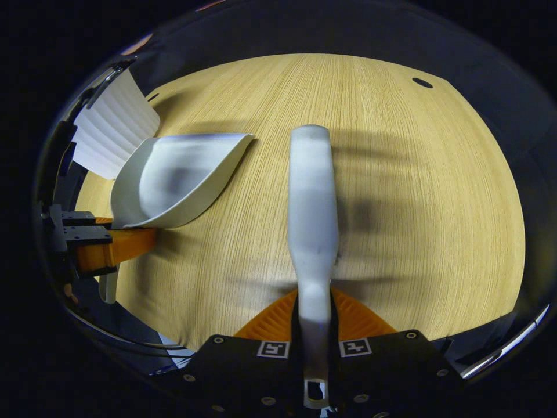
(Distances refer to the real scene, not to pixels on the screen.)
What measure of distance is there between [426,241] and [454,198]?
0.251 feet

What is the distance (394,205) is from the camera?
15.7 cm

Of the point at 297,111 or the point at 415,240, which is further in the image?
the point at 297,111

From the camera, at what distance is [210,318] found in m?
0.159

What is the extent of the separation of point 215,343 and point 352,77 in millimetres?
402

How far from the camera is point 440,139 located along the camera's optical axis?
0.166 meters

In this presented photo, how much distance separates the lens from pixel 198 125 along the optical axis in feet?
0.799

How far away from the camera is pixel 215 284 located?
0.551ft

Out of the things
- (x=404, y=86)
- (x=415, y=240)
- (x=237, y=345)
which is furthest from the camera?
(x=404, y=86)

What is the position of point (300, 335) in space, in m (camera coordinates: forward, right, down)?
(0.091, 0.010, 0.090)

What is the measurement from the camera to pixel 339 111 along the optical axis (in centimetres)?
20.3

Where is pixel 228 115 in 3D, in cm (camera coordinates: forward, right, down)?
(23.7, -8.0, -15.5)

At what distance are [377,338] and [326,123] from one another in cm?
23.9

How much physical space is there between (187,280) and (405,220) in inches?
9.49

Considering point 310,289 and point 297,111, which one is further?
point 297,111

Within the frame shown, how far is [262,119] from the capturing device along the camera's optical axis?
22.1 centimetres

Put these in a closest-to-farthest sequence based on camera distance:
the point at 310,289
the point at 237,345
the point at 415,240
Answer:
1. the point at 237,345
2. the point at 310,289
3. the point at 415,240

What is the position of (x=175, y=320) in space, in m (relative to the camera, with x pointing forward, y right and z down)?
(0.164, -0.136, 0.151)

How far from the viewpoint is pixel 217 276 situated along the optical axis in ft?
0.559

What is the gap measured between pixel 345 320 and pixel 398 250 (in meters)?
0.097

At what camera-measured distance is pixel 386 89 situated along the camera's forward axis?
0.204 m

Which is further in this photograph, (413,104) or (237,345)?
(413,104)

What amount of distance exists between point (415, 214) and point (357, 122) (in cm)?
14.4
